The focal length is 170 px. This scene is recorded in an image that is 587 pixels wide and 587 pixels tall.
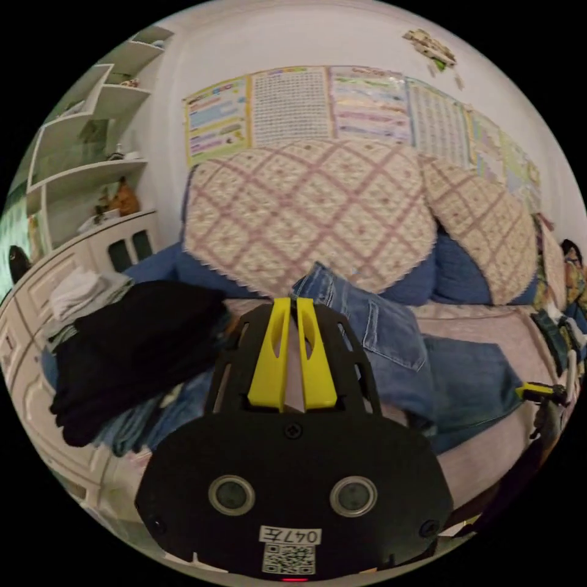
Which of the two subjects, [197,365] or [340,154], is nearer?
[197,365]

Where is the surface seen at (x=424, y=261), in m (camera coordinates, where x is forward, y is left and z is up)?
(0.602, -0.543, 0.157)

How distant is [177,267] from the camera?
736mm

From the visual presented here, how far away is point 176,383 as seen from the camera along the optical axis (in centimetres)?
27.6

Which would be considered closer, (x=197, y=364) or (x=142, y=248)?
(x=197, y=364)

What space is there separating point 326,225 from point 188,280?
2.159 feet

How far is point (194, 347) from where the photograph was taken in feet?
1.059

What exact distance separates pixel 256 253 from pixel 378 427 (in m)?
0.669

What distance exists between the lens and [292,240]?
2.057 ft

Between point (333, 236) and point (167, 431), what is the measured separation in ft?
2.507

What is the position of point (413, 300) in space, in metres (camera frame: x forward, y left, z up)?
(0.663, -0.525, -0.008)

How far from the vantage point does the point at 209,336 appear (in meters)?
0.381

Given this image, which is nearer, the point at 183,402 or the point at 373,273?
the point at 183,402

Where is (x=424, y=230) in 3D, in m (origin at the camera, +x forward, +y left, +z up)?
(0.583, -0.553, 0.292)

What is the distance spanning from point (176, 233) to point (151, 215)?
28.2 centimetres

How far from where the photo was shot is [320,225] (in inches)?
23.89

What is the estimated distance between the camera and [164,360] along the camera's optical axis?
25.9 centimetres

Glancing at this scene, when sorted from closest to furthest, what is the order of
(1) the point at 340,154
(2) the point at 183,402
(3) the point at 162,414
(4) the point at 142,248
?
(3) the point at 162,414, (2) the point at 183,402, (1) the point at 340,154, (4) the point at 142,248

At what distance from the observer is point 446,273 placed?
633 mm

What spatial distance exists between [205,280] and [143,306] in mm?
415

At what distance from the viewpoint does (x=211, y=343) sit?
1.249 ft

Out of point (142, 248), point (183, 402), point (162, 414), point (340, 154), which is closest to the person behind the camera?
point (162, 414)

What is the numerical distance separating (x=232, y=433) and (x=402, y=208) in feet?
2.650
